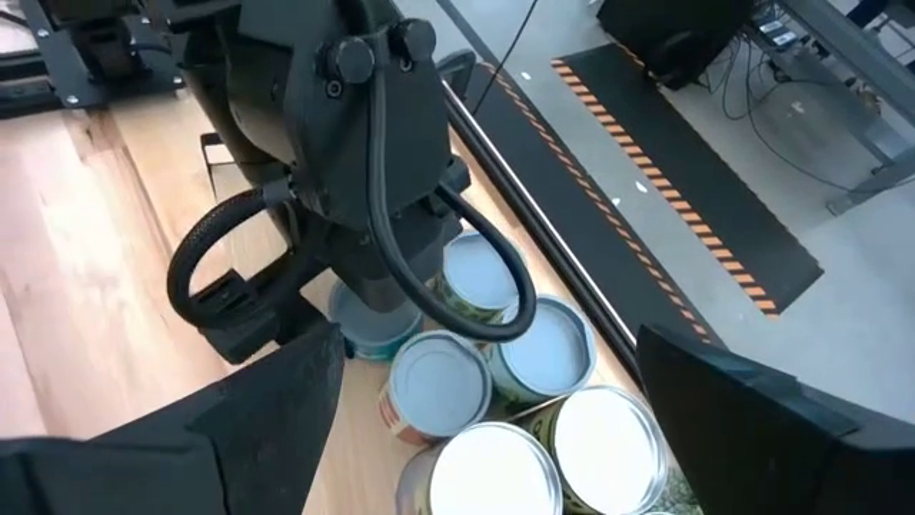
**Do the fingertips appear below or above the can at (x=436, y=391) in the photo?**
Above

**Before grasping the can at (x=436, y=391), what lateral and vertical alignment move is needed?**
2.1 cm to the left, then 12.0 cm down

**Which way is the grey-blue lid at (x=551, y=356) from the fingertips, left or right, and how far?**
4.9 cm to the right

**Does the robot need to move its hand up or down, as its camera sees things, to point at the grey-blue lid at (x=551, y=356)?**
Down

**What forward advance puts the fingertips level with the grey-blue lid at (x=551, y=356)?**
14.9 cm

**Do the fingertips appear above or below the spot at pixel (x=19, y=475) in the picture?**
Above

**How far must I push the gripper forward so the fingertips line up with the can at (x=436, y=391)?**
14.4 cm

